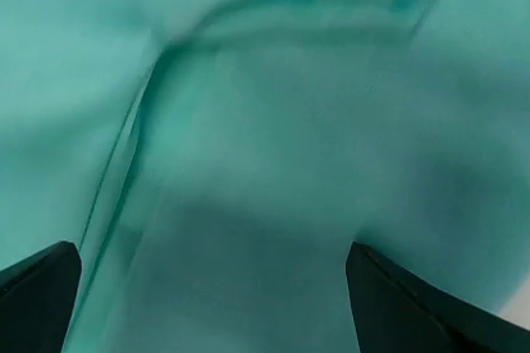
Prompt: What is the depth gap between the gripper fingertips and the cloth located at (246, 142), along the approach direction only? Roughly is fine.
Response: 3 centimetres.

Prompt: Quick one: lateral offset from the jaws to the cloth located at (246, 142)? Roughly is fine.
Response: 1 centimetre to the right.

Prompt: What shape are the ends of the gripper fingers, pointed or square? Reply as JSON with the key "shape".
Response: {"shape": "pointed"}

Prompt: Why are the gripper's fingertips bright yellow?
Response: They aren't yellow; the gripper's fingertips are black.

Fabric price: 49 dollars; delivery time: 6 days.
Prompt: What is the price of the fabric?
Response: The fabric's price is 49 dollars.

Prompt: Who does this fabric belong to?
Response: Can't tell from the photo.

